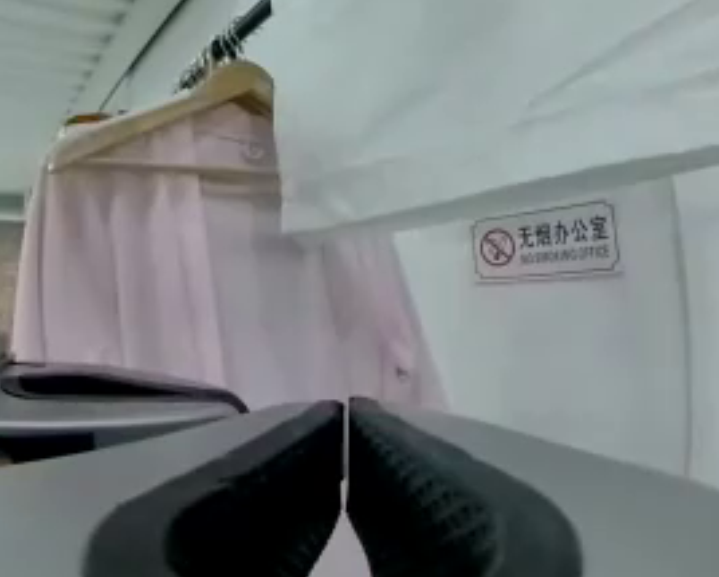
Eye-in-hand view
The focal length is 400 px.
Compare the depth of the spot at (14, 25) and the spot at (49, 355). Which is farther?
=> spot at (14, 25)
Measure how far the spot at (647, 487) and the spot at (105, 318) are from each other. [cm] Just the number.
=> 39.9
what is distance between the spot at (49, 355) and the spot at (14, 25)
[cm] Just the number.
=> 244.9
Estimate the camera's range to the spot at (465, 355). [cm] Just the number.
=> 77.5
